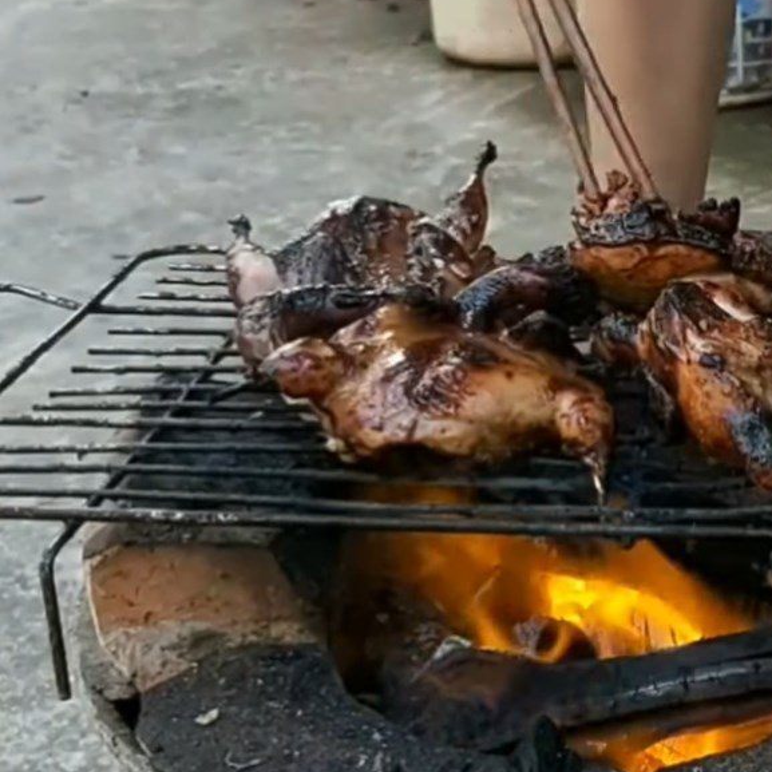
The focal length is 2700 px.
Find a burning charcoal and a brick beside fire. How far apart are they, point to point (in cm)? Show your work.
Burning charcoal: at (585, 688), depth ≈ 123.4 cm
Brick beside fire: at (189, 605), depth ≈ 125.5 cm
Gap in the image plane ≈ 18.7 cm
Depth gap = 125.5 - 123.4 = 2.1 cm
Straight-line distance = √(gap in the image plane² + depth gap²) = √(18.7² + 2.1²) = 18.8 cm
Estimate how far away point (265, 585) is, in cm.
126.4
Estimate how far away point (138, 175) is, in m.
2.714
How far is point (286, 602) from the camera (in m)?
1.266
